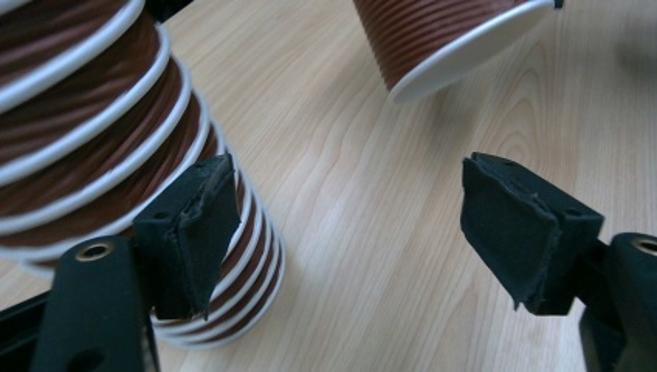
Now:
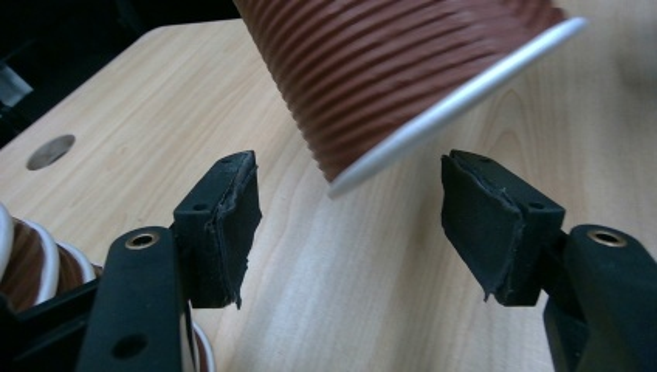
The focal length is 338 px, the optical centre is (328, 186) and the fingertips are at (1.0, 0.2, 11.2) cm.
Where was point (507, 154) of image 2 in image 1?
[521, 116]
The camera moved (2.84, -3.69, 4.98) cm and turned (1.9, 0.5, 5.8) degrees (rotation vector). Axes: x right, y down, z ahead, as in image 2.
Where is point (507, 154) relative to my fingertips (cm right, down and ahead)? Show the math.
Match in image 1: (521, 116)
Lens distortion: small
Without the rotation = (521, 116) rotated by (-1.9, -0.5, -5.8) degrees = (508, 109)
Parallax in y = 109 - 154 = -45 px
Pixels from centre = 109 - 186 = -77 px
Depth = (focal length × move down - pixels from centre × move ahead) / parallax = (338 × (-3.69) - (-77) × 4.98) / (-45) = (-1247.22 - (-383.46)) / (-45) = -863.76 / (-45) = 19.2 cm
Right of the camera = (x - centre x) × depth / focal length = (507 - 328) × 19.2 / 338 = 10.2 cm
Down from the camera = (y - centre y) × depth / focal length = (154 - 186) × 19.2 / 338 = -1.8 cm
Offset = (right, down, depth) - fingertips = (10.2, -1.8, 19.2) - (1.0, 0.2, 11.2) = (9.2, -2.0, 8.0) cm
Between the fingers? no
